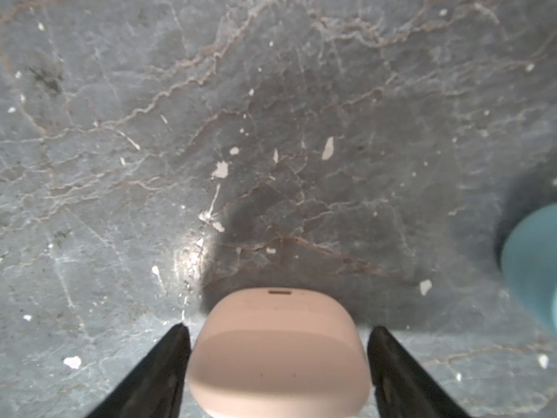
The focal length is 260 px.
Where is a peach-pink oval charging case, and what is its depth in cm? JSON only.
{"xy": [248, 379], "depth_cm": 7.6}
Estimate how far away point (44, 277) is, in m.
0.107
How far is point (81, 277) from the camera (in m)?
0.106
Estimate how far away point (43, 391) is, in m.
0.125
